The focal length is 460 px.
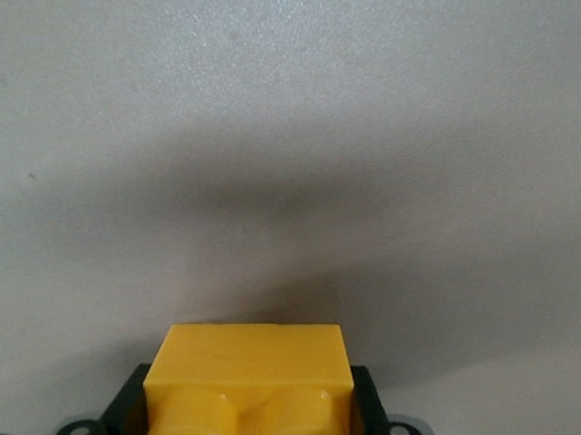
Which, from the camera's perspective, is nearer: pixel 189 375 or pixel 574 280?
pixel 189 375

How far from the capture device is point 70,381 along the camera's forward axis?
169 millimetres

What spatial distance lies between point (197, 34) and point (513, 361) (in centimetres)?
16.2

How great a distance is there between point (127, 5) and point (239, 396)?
0.406 feet

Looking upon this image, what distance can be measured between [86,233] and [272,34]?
9.2 centimetres

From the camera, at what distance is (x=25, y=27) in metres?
0.139

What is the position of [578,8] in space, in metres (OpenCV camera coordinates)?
(0.090, -0.066, 0.143)

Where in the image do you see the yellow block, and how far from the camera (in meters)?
(248, 402), 0.132 meters

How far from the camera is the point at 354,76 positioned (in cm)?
14.6

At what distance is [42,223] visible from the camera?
0.154 metres

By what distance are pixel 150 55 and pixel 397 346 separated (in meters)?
0.133

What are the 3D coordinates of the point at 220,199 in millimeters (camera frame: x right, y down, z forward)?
(-24, -6, 154)

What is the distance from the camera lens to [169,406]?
0.417ft

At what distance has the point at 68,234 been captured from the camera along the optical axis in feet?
0.510

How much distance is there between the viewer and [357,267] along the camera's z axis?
0.530 ft

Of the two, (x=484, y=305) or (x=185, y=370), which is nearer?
(x=185, y=370)

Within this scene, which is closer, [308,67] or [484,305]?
[308,67]

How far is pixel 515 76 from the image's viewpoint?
14.7 centimetres
